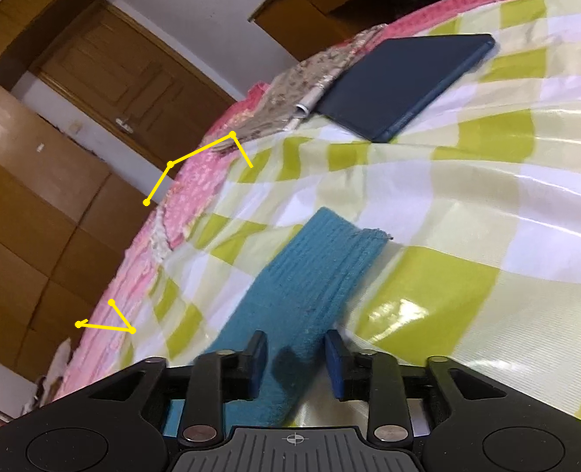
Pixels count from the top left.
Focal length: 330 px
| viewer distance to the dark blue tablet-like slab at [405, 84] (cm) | 27.6 |
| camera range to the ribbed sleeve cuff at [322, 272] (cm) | 16.0 |
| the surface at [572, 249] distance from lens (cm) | 9.6 |
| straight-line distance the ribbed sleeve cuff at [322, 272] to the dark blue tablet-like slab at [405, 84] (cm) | 22.2 |
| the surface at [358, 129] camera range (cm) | 28.1 |
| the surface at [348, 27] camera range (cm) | 99.7 |
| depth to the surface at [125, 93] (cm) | 232.8 |
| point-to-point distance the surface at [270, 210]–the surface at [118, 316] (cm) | 49.9 |
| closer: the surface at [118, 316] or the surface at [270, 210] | surface at [270, 210] |
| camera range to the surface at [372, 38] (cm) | 46.0 |
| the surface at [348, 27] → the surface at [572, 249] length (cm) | 118.2 |
